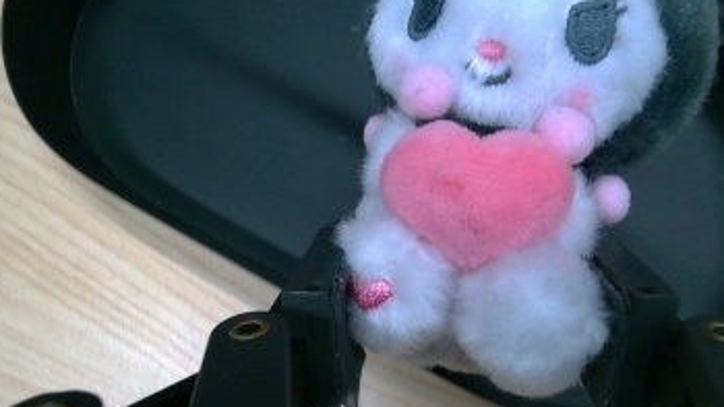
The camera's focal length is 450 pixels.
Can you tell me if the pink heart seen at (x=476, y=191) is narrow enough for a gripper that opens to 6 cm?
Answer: yes
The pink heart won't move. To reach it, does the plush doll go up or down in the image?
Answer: down
